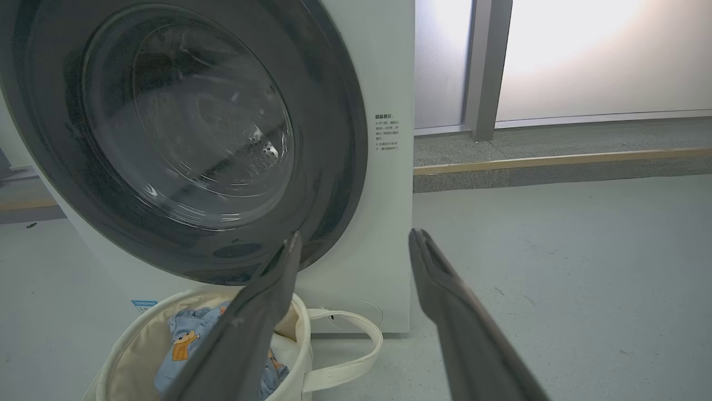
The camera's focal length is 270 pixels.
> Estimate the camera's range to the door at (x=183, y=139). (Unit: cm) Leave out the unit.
42.7
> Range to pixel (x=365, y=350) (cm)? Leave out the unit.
57.2
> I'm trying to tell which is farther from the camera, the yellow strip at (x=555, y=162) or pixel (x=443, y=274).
yellow strip at (x=555, y=162)
